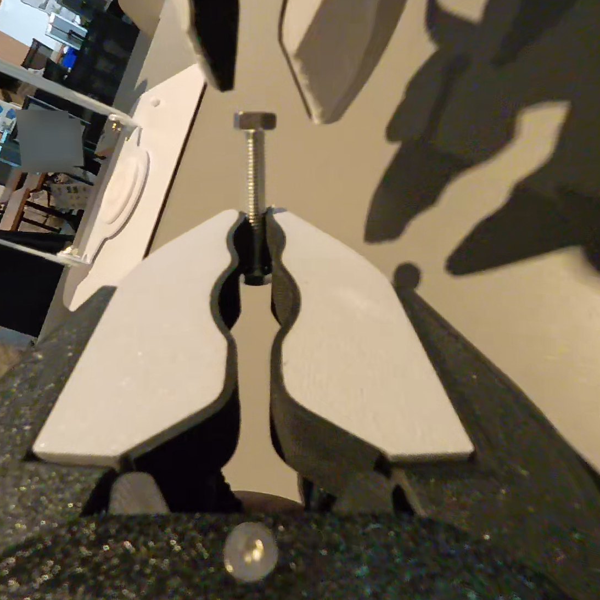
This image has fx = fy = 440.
**At what distance from the camera does the spot at pixel [562, 110] appear? Round it. Write numbers in words.**
Thirteen centimetres

**quick q: the spot at pixel [420, 267] under 8 centimetres from the cam?**
No

**Judging from the image, how far is the spot at pixel [178, 178] from the spot at pixel [420, 267]? Round it. Write numbers in words.**
Twenty-two centimetres

**Tell me the distance from the camera to the spot at pixel [470, 415]. Round it. Write numbers in words.**
Eight centimetres

**Which sits further from the lens, the spot at pixel [508, 447] or the spot at pixel [178, 178]?**
The spot at pixel [178, 178]

**The spot at pixel [560, 324] vs the spot at pixel [540, 473], which is nearer the lens?**
The spot at pixel [540, 473]

